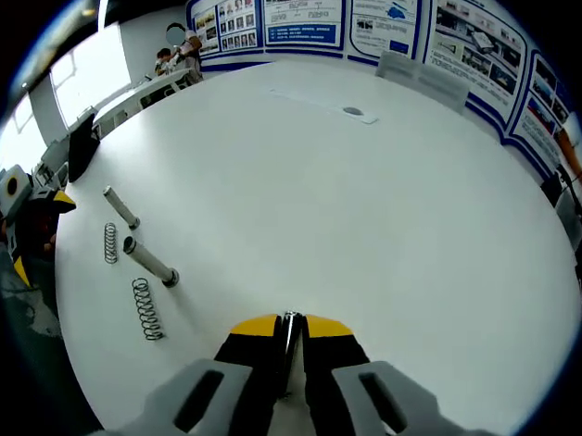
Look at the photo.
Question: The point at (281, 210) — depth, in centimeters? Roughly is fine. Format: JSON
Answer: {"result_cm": 18}

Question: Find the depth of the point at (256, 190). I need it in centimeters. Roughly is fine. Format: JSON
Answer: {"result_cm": 19}

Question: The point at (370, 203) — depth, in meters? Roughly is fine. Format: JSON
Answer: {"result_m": 0.18}

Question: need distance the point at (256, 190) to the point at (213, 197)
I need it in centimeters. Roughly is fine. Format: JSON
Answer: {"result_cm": 4}

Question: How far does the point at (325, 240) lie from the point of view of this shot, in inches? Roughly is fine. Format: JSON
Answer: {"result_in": 6}

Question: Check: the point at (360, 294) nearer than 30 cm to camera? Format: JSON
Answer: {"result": true}

